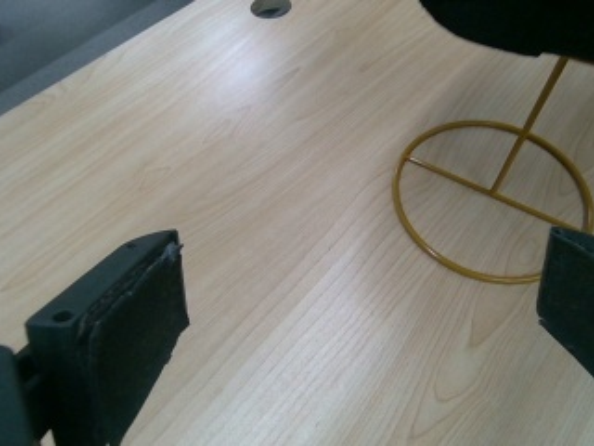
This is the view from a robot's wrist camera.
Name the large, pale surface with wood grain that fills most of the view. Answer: It is a tabletop with a light wood finish.
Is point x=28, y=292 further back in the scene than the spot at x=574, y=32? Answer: yes
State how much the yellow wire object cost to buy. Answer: The photo doesn't show what it cost, so I can't tell.
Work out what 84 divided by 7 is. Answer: It's 12.
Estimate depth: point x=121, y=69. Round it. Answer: Approximately 44 cm.
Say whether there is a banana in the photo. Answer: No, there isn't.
